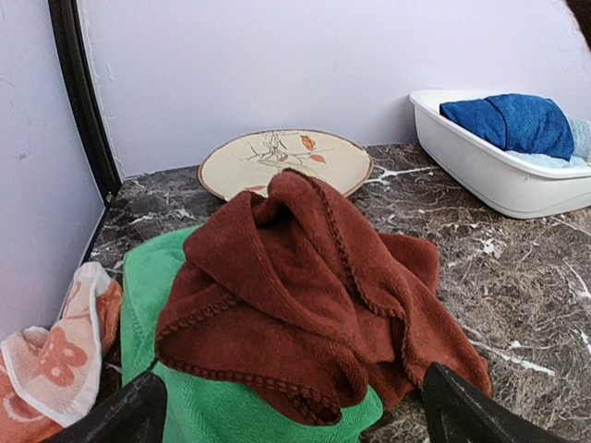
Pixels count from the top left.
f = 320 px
Q: Point (284,394) vs the peach patterned towel located at (46,365): is the first one nearer the camera? (Y/N)
A: Y.
Q: Along the viewing direction, how far away is point (156,91)?
A: Roughly 39 centimetres.
Q: If I drew a straight line from point (156,91) to the peach patterned towel located at (46,365), how long would it be?
A: Roughly 36 centimetres.
Q: Guess how far point (78,116) is from the lens.
A: Roughly 36 centimetres.
Q: i need the depth for point (274,148)
A: Roughly 43 centimetres.
